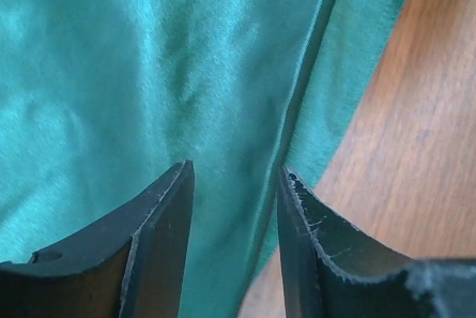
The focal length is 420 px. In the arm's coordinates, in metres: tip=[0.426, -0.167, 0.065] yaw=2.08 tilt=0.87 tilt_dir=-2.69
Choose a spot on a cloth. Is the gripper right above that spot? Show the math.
Cloth: pixel (120, 6)
Spot straight below the gripper: (231, 161)
Gap right in the image ≈ -0.051 m
Gap up in the image ≈ 0.071 m
Image right, in the arm's axes = (cos(yaw), sin(yaw)) = (cos(2.08), sin(2.08)) = (-0.487, 0.873)
Image up, in the arm's axes = (-sin(yaw), cos(yaw)) = (-0.873, -0.487)
Move = gap right · image right + gap up · image up = -0.051 · (-0.487, 0.873) + 0.071 · (-0.873, -0.487) = (-0.037, -0.079) m
Target = tip + move = (0.426, -0.167) + (-0.037, -0.079) = (0.389, -0.246) m
Length of the move = √((-0.037)² + (-0.079)²) = 0.087 m
Lined up (within 0.02 m)? 0.087 ≥ 0.02, so no
